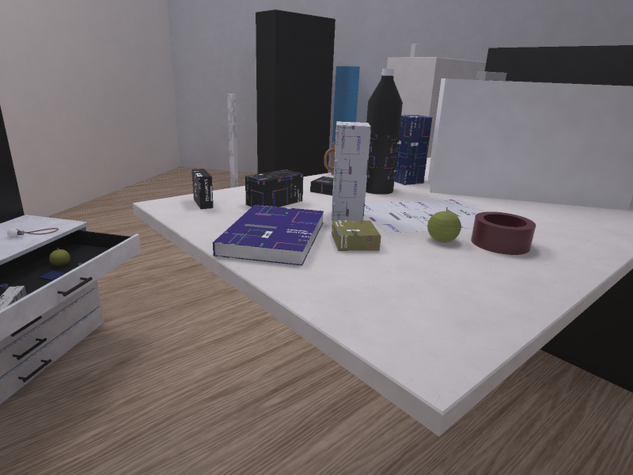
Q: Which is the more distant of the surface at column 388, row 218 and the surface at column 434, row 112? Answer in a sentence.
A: Checking the surface at column 388, row 218 against the surface at column 434, row 112, the farther from the camera turns out to be the surface at column 434, row 112.
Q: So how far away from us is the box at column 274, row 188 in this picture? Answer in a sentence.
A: The box at column 274, row 188 has a depth from the camera of 954 mm.
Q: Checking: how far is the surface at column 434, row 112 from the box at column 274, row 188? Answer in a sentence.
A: Measured in 3D, the distance from the surface at column 434, row 112 to the box at column 274, row 188 is 2032 mm.
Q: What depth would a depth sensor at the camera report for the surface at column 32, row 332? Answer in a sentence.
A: From the viewpoint of this photo, the surface at column 32, row 332 is 1520 mm away.
